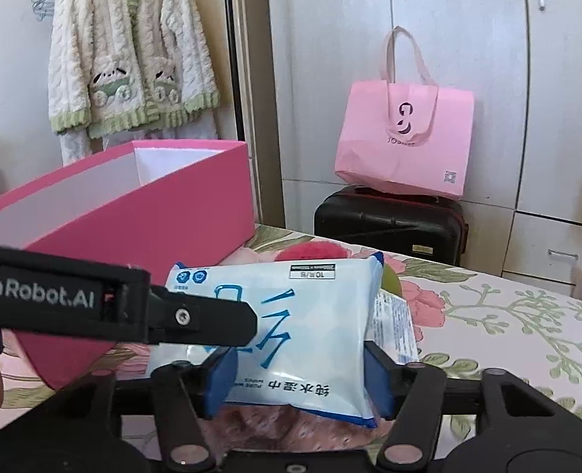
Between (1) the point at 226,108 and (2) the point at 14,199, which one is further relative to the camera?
(1) the point at 226,108

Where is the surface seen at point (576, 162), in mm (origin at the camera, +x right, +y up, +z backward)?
(724, 208, -699)

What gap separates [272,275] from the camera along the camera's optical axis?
159mm

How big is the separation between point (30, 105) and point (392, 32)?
4.624 ft

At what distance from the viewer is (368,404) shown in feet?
0.397

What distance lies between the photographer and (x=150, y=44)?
3.142ft

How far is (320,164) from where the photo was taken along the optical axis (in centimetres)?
105.1

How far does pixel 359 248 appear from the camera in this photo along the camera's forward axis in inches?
15.00

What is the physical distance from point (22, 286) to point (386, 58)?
0.951m

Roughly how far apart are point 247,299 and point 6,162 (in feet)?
5.156

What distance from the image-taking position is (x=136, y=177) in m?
0.482

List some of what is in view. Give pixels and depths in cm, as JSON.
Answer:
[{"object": "black suitcase", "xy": [391, 225], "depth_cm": 78.7}, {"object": "pink paper bag", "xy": [405, 143], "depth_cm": 78.9}]

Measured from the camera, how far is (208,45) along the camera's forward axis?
3.731 feet

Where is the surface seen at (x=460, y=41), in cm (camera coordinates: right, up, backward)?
(41.1, 49.1, -73.0)

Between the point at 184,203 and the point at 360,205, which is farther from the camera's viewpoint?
the point at 360,205

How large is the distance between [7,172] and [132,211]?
1424 mm

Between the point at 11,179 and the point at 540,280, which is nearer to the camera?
the point at 540,280

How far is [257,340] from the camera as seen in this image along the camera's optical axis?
0.469ft
